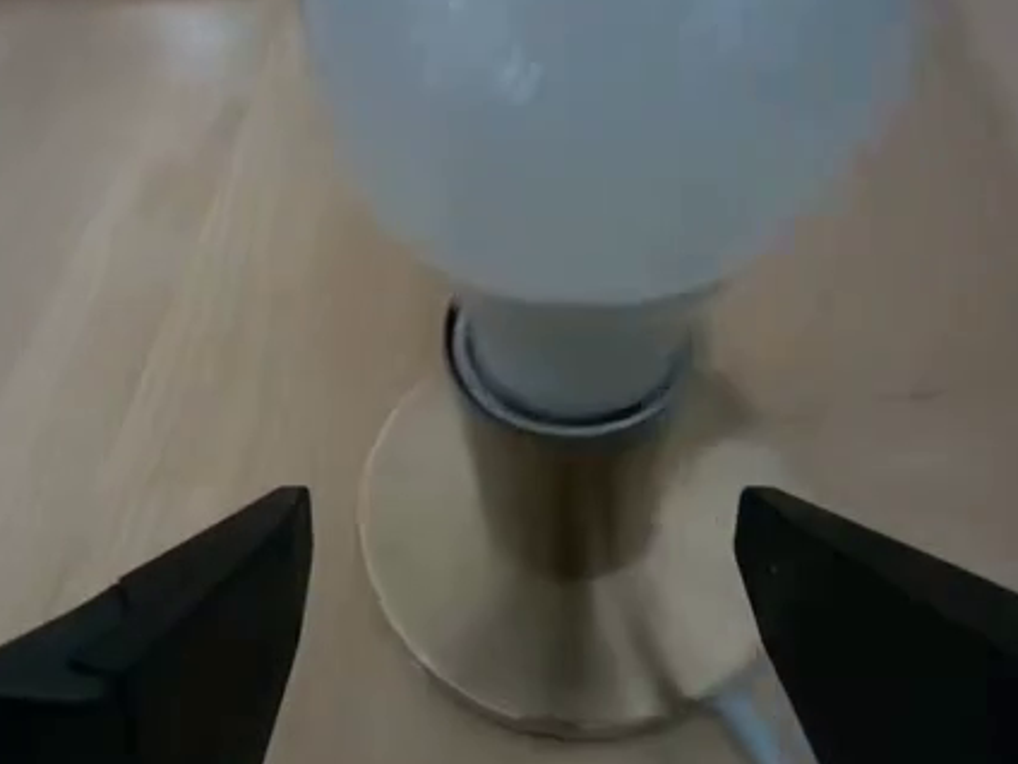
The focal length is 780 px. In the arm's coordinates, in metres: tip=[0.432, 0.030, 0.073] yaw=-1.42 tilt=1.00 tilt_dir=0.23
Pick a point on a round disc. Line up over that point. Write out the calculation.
Round disc: pixel (584, 657)
Going straight down, the gripper lands at: (545, 675)
Error right in the picture ≈ 0.009 m
Error up in the picture ≈ 0.004 m
Picture right, in the arm's axes = (cos(yaw), sin(yaw)) = (cos(-1.42), sin(-1.42)) = (0.150, -0.989)
Picture up, in the arm's axes = (-sin(yaw), cos(yaw)) = (0.989, 0.150)
Move = error right × picture right + error up × picture up = 0.009 × (0.150, -0.989) + 0.004 × (0.989, 0.150) = (0.005, -0.008) m
Target = tip + move = (0.432, 0.030) + (0.005, -0.008) = (0.437, 0.022) m
Distance to move = √(0.005² + (-0.008)²) = 0.009 m
Already lined up (within 0.02 m)? 0.009 < 0.02, so yes
